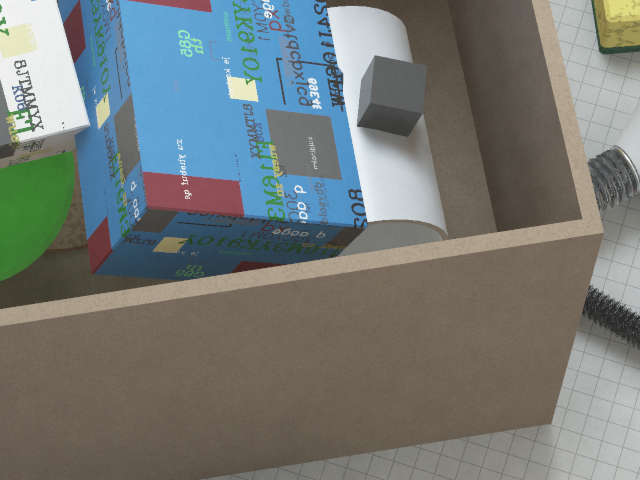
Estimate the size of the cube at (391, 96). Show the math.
True size: about 3.3 cm
Edges: (385, 131), (399, 60)
Apparent size = sqrt((399 - 385)^2 + (131 - 60)^2) = 72 px
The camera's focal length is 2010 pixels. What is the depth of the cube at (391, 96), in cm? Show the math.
Distance from the camera = focal length * true size / apparent size = 2010 * 3.3 / 72 = 92.1 cm
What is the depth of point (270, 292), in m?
0.728
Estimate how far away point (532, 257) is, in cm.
73.8
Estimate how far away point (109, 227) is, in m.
0.758
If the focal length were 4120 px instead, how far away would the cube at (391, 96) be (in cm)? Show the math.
Distance from the camera = focal length * true size / apparent size = 4120 * 3.3 / 72 = 188.8 cm
